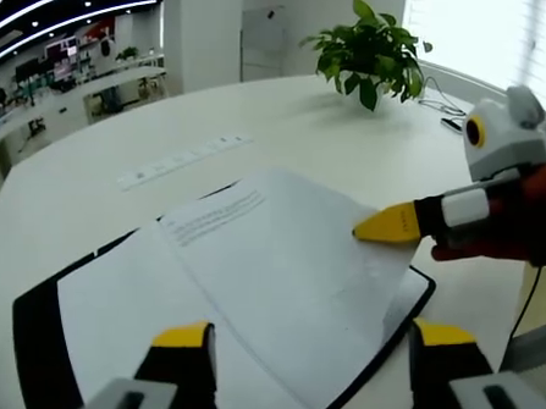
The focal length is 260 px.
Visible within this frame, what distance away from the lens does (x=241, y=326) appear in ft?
0.707

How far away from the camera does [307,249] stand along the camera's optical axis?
290 millimetres

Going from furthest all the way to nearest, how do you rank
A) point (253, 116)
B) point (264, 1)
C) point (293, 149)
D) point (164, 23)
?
point (264, 1) → point (164, 23) → point (253, 116) → point (293, 149)

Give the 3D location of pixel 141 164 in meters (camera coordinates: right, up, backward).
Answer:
(-0.279, 0.083, -0.487)

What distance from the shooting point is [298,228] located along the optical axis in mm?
318

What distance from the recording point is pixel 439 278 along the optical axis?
0.828 ft

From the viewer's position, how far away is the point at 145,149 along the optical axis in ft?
1.782

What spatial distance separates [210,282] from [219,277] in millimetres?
11

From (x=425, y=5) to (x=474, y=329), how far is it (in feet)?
8.361

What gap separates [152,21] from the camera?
5.109 meters

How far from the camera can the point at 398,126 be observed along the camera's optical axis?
2.201 ft

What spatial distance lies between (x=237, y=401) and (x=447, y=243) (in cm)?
20.7

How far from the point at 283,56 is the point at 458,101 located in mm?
2266

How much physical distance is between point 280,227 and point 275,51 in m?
3.246

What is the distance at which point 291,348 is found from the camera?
19.6 cm

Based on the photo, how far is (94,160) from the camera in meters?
0.522

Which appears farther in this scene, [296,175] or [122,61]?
[122,61]

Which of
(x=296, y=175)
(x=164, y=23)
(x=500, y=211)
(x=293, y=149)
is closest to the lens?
(x=500, y=211)

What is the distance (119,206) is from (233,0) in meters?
2.912

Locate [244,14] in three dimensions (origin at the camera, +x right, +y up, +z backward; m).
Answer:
(-0.500, 2.628, -2.856)

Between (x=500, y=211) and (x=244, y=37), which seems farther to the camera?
(x=244, y=37)

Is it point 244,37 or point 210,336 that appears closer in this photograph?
point 210,336

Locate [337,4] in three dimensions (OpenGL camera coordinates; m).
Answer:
(0.577, 2.097, -2.022)
